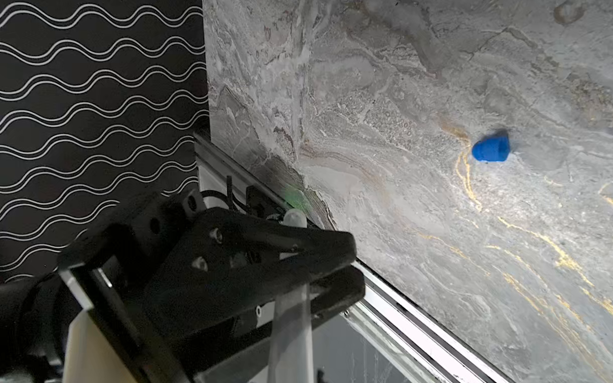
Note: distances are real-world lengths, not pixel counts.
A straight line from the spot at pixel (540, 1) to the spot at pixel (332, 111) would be 192 mm long.
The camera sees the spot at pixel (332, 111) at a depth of 365 mm.
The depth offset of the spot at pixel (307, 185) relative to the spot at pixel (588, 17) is 236 mm.
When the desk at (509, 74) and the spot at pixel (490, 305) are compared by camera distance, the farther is the spot at pixel (490, 305).
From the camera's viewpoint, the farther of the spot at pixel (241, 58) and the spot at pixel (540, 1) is the spot at pixel (241, 58).
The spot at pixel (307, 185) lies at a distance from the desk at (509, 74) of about 250 mm.
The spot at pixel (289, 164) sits 451 mm from the camera.
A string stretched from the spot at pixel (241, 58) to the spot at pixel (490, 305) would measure 403 mm.
